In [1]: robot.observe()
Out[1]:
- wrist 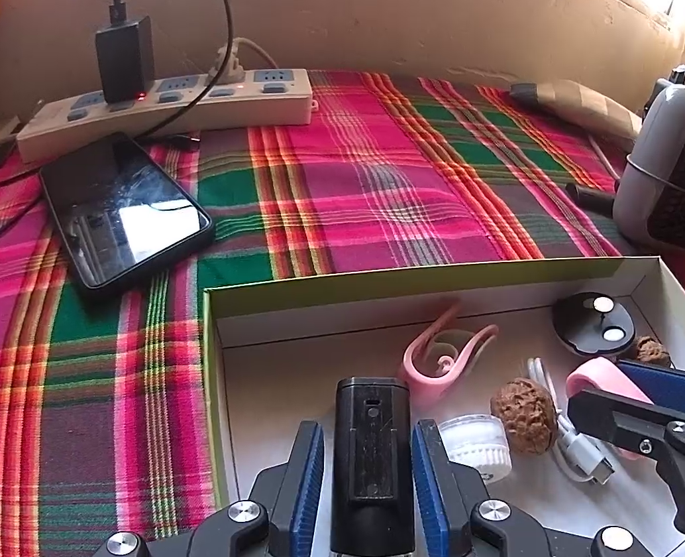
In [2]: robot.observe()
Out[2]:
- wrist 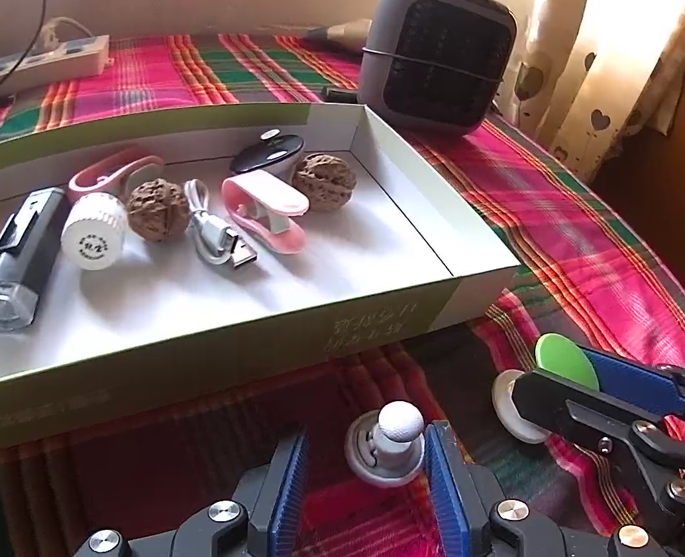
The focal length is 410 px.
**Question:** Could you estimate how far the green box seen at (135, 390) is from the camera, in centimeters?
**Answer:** Approx. 10.3 cm.

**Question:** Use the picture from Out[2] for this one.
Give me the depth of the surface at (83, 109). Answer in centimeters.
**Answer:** Approx. 24.3 cm.

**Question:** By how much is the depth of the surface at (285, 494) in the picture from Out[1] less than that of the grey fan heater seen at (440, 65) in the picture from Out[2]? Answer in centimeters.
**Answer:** 19.4 cm.

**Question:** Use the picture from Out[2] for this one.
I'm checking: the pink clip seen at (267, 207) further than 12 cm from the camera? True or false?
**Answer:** True.

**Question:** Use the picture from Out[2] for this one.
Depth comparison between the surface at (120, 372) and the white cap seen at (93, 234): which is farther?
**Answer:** The white cap seen at (93, 234).

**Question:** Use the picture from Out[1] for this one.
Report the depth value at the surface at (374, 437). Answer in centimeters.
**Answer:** Approx. 11.7 cm.

